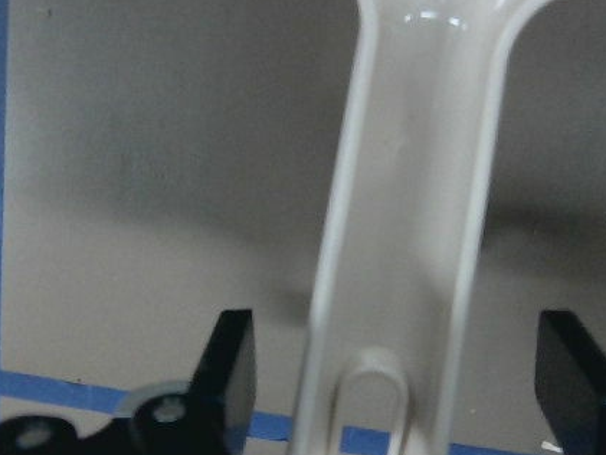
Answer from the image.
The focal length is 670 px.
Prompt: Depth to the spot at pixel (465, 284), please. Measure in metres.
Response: Approximately 0.156 metres.

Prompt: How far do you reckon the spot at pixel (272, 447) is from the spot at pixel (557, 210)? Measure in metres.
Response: Approximately 0.121 metres.

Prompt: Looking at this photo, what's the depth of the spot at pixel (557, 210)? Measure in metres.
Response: Approximately 0.199 metres.

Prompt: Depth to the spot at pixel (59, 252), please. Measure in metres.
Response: Approximately 0.221 metres.

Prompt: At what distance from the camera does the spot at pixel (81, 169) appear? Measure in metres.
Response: Approximately 0.215 metres.

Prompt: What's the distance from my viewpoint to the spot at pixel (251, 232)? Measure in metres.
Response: Approximately 0.211 metres.

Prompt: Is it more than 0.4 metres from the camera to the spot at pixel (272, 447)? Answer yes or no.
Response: No.

